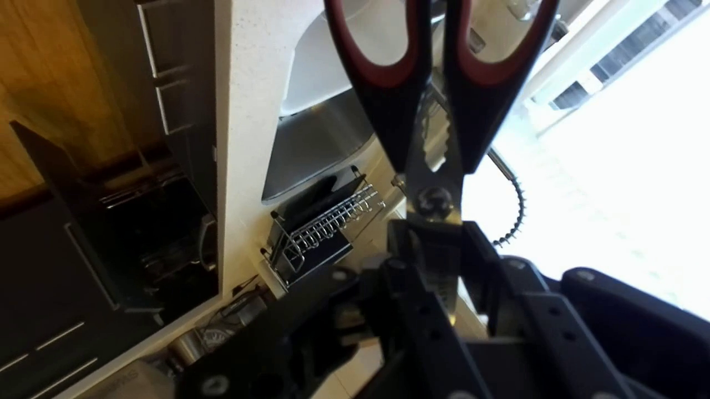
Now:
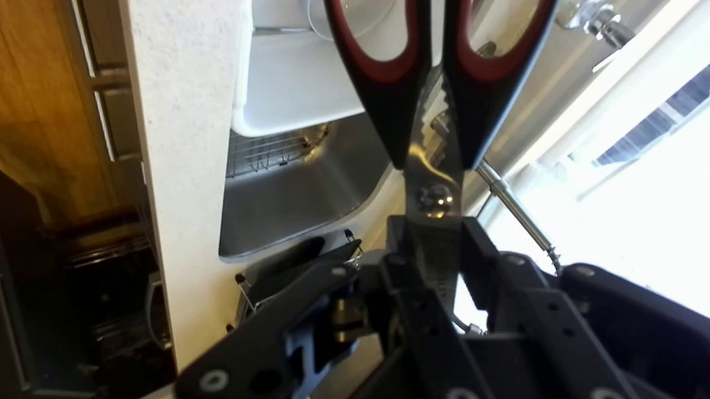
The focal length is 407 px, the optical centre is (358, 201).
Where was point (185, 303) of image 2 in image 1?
[234, 237]
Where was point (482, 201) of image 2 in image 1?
hidden
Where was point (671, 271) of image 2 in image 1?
[602, 188]
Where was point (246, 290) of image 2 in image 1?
[281, 223]
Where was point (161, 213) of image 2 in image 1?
[229, 181]
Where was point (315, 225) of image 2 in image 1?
[328, 165]
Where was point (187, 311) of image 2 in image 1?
[235, 242]
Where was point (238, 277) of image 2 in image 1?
[273, 213]
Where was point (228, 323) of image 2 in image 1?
[262, 247]
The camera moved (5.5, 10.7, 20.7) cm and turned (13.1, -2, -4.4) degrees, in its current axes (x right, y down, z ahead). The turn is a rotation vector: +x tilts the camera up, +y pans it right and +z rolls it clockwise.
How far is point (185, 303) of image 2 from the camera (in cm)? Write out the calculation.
Same point in image 1: (234, 237)
Lens distortion: small
Without the rotation = (234, 237) rotated by (-13.1, 2, 4.4) degrees = (238, 324)
Shift in x = 238 - 185 = 53 px
Pixels from centre = 238 - 358 = -120 px
Depth = (focal length * move right - pixels from centre * move ahead) / shift = (407 * 5.5 - (-120) * 20.7) / 53 = (2238.5 - (-2484)) / 53 = 4722.5 / 53 = 89.1 cm
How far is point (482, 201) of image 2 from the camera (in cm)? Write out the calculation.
Same point in image 1: hidden, so can't triangulate
Depth by eye ~ 87.1 cm
